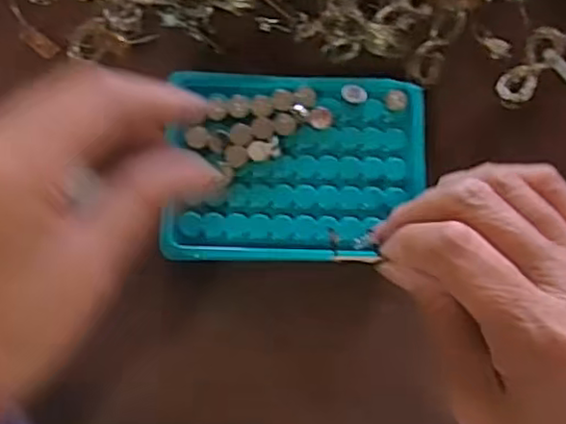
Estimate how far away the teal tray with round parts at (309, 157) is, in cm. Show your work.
Endpoints: (174, 141), (426, 141)
True size ≈ 13.0 cm
Apparent size = 426 - 174 = 252 px
Focal length ≈ 650 px
Distance from the camera = focal length · true size / apparent size = 650 · 13.0 / 252 = 33.5 cm
